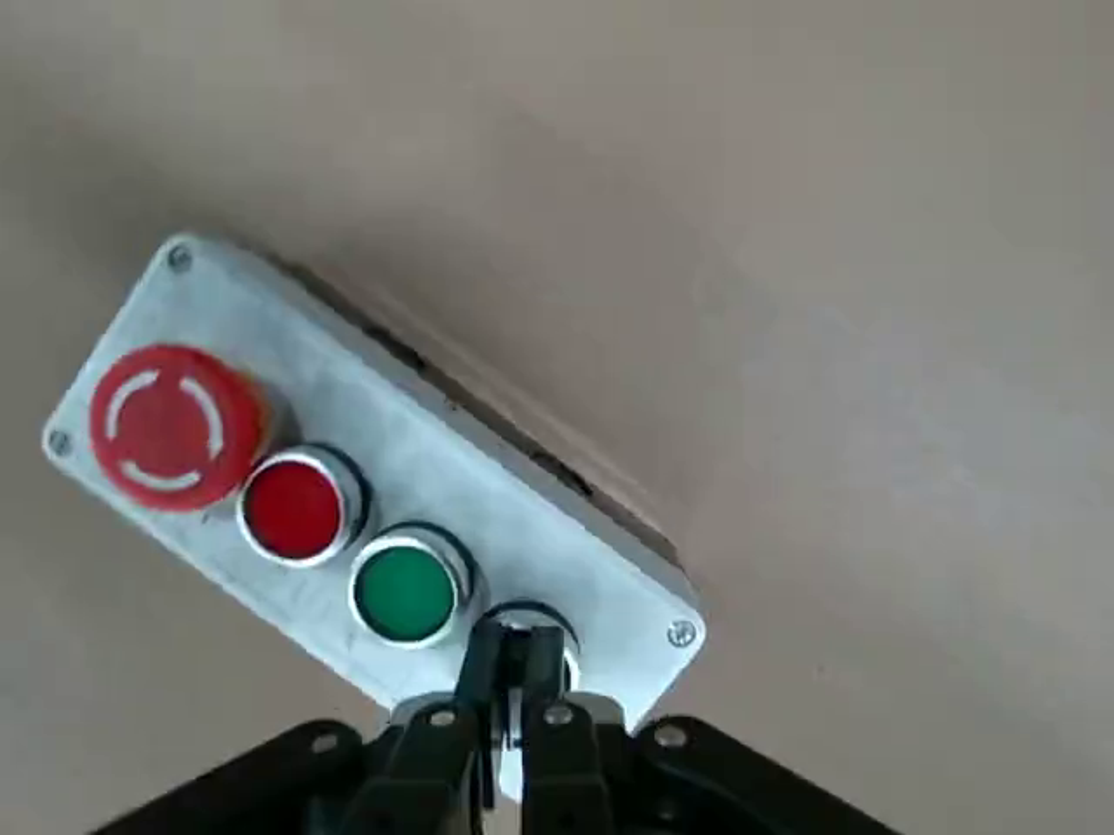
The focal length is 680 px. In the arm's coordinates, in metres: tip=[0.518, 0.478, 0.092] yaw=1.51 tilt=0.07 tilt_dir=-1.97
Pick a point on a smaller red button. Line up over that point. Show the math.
Smaller red button: at (296, 508)
Spot straight below the gripper: (550, 555)
Gap right in the picture ≈ -0.051 m
Gap up in the picture ≈ 0.035 m
Picture right, in the arm's axes = (cos(yaw), sin(yaw)) = (cos(1.51), sin(1.51)) = (0.061, 0.998)
Picture up, in the arm's axes = (-sin(yaw), cos(yaw)) = (-0.998, 0.061)
Move = gap right × picture right + gap up × picture up = -0.051 × (0.061, 0.998) + 0.035 × (-0.998, 0.061) = (-0.038, -0.049) m
New position = tip + move = (0.518, 0.478) + (-0.038, -0.049) = (0.480, 0.429) m
Distance to move = √((-0.038)² + (-0.049)²) = 0.062 m
Lined up before the move (within 0.02 m)? 0.062 ≥ 0.02, so no
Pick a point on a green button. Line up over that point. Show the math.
Green button: at (409, 588)
Spot straight below the gripper: (550, 555)
Gap right in the picture ≈ -0.026 m
Gap up in the picture ≈ 0.015 m (measured in the arm's xy plane; from this camera angle, the point appears below the landing spot)
Picture right, in the arm's axes = (cos(yaw), sin(yaw)) = (cos(1.51), sin(1.51)) = (0.061, 0.998)
Picture up, in the arm's axes = (-sin(yaw), cos(yaw)) = (-0.998, 0.061)
Move = gap right × picture right + gap up × picture up = -0.026 × (0.061, 0.998) + 0.015 × (-0.998, 0.061) = (-0.017, -0.025) m
New position = tip + move = (0.518, 0.478) + (-0.017, -0.025) = (0.501, 0.453) m
Distance to move = √((-0.017)² + (-0.025)²) = 0.030 m
Lined up before the move (within 0.02 m)? 0.030 ≥ 0.02, so no
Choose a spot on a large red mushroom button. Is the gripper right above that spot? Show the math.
Large red mushroom button: at (164, 425)
Spot straight below the gripper: (550, 555)
Gap right in the picture ≈ -0.077 m
Gap up in the picture ≈ 0.055 m
Picture right, in the arm's axes = (cos(yaw), sin(yaw)) = (cos(1.51), sin(1.51)) = (0.061, 0.998)
Picture up, in the arm's axes = (-sin(yaw), cos(yaw)) = (-0.998, 0.061)
Move = gap right × picture right + gap up × picture up = -0.077 × (0.061, 0.998) + 0.055 × (-0.998, 0.061) = (-0.060, -0.073) m
New position = tip + move = (0.518, 0.478) + (-0.060, -0.073) = (0.458, 0.405) m
Distance to move = √((-0.060)² + (-0.073)²) = 0.094 m
Lined up (within 0.02 m)? 0.094 ≥ 0.02, so no
